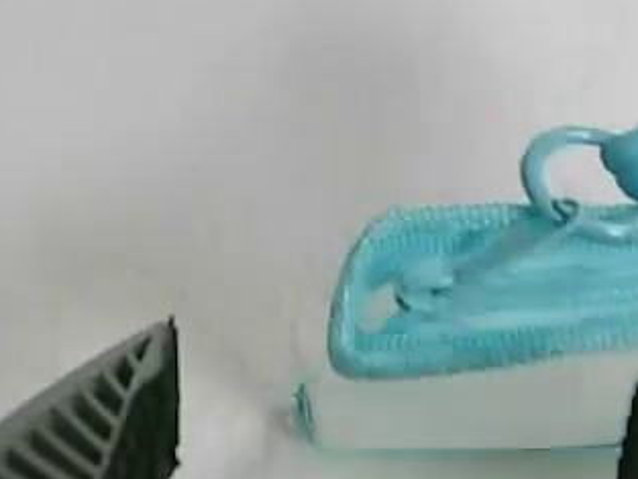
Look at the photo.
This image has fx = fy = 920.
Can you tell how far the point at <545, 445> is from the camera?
about 34.2 centimeters

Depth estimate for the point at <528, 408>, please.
about 34.4 centimeters

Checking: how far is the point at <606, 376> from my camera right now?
about 34.3 centimeters

